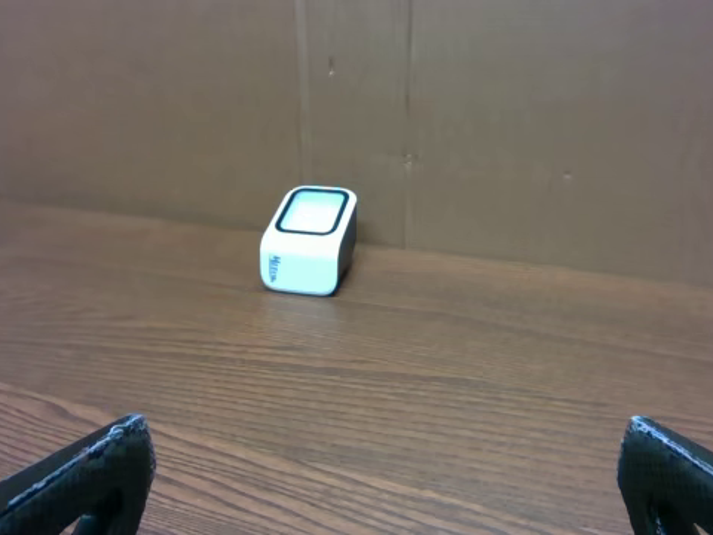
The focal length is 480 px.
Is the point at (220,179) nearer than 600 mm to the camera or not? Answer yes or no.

no

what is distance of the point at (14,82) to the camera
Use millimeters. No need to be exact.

821 mm

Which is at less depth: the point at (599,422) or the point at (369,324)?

the point at (599,422)

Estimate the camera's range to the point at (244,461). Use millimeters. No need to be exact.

331 mm

